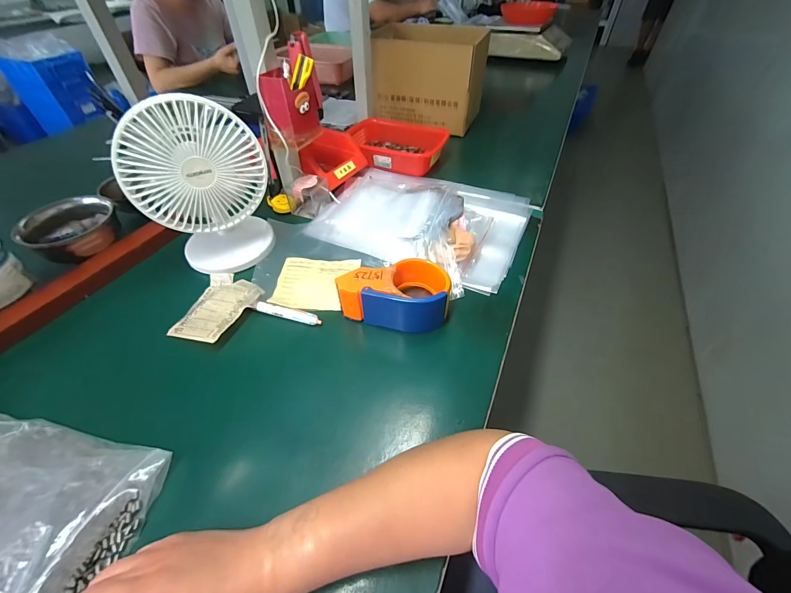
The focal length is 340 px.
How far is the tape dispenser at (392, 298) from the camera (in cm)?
43.7
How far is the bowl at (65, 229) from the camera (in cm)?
53.5
